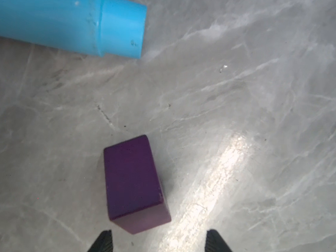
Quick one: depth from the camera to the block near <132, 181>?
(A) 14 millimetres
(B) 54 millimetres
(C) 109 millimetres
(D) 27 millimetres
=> C
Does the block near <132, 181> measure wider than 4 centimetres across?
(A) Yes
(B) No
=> B
